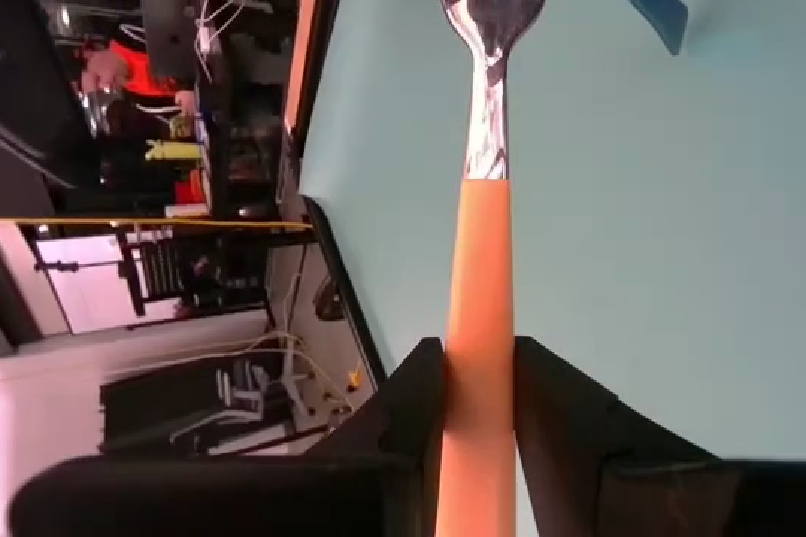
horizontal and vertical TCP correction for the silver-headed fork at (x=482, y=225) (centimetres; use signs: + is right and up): +0.1, +3.1
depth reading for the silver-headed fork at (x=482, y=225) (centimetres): 9.8
